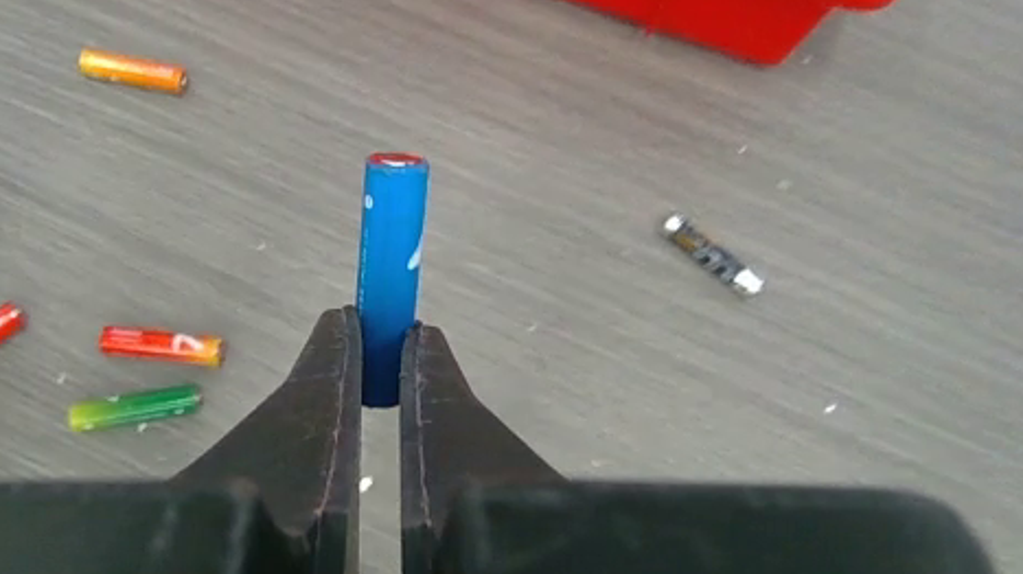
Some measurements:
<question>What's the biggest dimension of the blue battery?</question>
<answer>43 mm</answer>
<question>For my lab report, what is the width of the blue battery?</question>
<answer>10 mm</answer>
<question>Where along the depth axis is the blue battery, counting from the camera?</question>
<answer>139 mm</answer>
